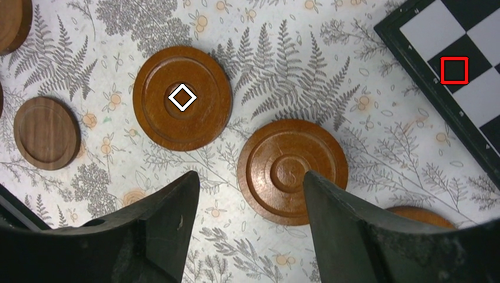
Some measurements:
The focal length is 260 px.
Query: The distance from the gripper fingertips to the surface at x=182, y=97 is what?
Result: 15.9 cm
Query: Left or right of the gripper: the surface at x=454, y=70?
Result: right
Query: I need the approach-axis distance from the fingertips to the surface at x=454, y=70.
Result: 10.2 cm
